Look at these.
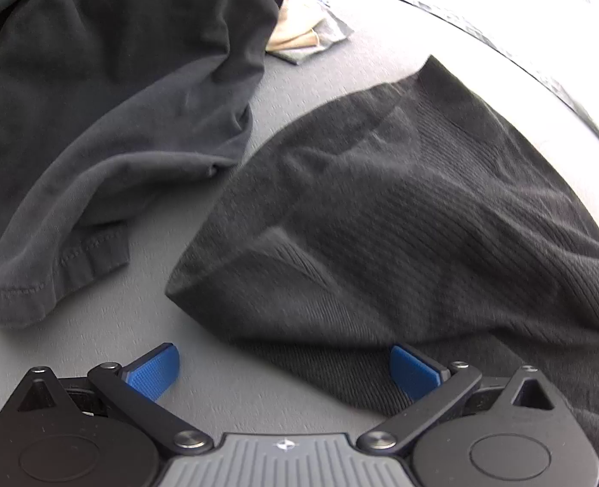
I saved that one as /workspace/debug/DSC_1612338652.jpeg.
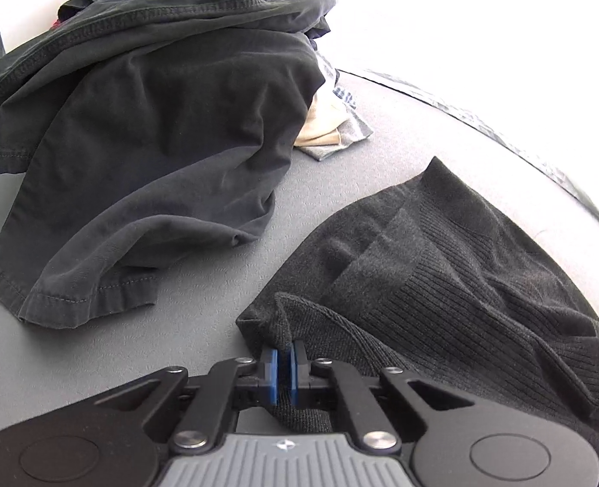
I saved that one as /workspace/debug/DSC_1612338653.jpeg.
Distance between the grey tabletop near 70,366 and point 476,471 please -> around 22.0 cm
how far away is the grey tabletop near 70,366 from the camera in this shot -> around 15.9 cm
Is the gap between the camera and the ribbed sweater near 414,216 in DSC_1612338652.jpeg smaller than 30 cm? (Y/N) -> Y
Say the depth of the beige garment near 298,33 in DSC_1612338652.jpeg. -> around 25.1 cm
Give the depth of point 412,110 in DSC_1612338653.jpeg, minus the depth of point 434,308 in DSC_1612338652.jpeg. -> 28.2 cm
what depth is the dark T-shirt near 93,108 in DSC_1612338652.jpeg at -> around 17.9 cm
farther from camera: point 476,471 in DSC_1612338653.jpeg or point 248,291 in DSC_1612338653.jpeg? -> point 248,291 in DSC_1612338653.jpeg
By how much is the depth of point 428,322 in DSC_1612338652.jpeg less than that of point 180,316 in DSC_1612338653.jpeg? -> 4.2 cm
